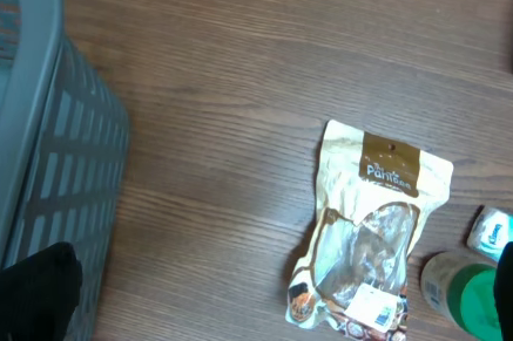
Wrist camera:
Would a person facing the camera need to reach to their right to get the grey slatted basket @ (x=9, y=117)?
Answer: Yes
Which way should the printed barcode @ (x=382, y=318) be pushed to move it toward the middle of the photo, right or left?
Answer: Left
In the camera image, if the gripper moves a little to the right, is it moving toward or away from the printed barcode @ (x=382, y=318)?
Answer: Toward
